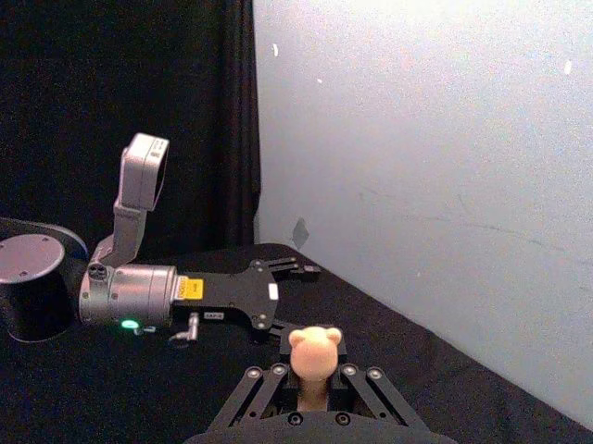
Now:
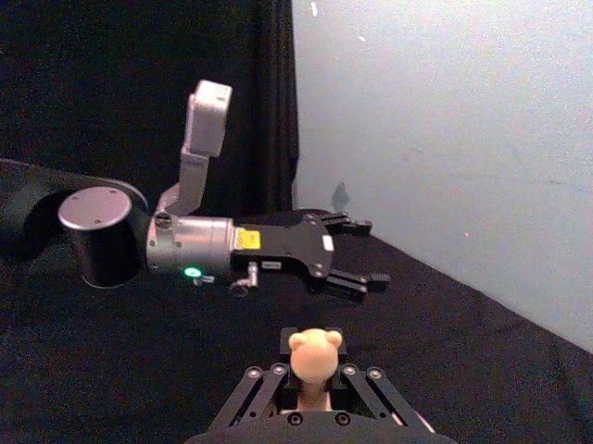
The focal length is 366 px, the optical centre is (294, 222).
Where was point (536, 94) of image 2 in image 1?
[477, 144]
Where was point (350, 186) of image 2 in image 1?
[310, 222]
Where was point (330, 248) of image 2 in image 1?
[275, 297]
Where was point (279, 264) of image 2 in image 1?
[222, 314]
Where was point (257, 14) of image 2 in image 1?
[220, 51]
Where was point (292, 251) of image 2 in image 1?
[235, 301]
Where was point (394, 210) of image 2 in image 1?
[351, 248]
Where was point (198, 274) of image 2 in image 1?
[136, 326]
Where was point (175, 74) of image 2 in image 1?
[135, 107]
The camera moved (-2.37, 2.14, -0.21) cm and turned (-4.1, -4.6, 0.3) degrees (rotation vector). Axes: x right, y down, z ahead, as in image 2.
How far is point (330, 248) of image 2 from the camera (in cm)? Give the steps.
Same point in image 1: (275, 297)
Lens distortion: small
With the camera's turn undone = (275, 297) rotated by (4.1, 4.6, -0.3) degrees = (305, 270)
Parallax in x = 305 - 330 = -25 px
Pixels from centre = 305 - 294 = 11 px
Depth = (focal length * move right - pixels from centre * move ahead) / parallax = (366 * (-2.37) - 11 * (-0.21)) / (-25) = (-867.42 - (-2.31)) / (-25) = -865.11 / (-25) = 34.6 cm
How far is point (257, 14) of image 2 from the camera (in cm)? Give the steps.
Same point in image 1: (220, 51)
Lens distortion: small
With the camera's turn undone = (220, 51) rotated by (4.1, 4.6, -0.3) degrees = (247, 21)
Parallax in x = 247 - 257 = -10 px
Pixels from centre = 247 - 294 = -47 px
Depth = (focal length * move right - pixels from centre * move ahead) / parallax = (366 * (-2.37) - (-47) * (-0.21)) / (-10) = (-867.42 - 9.87) / (-10) = -877.29 / (-10) = 87.7 cm
